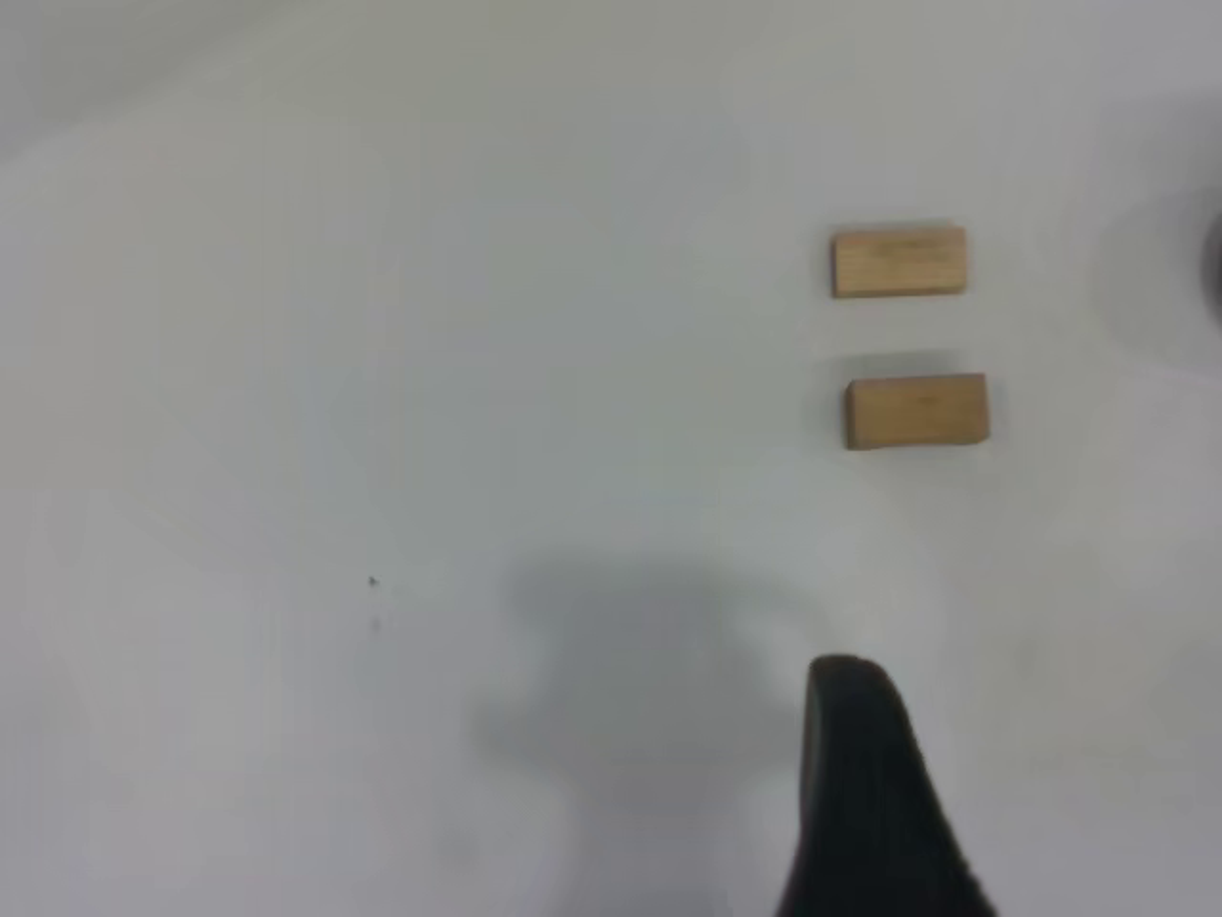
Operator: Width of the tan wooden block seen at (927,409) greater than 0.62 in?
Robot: yes
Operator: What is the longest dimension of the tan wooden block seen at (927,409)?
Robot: 2.5 in
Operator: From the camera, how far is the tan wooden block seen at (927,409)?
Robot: 21.4 in
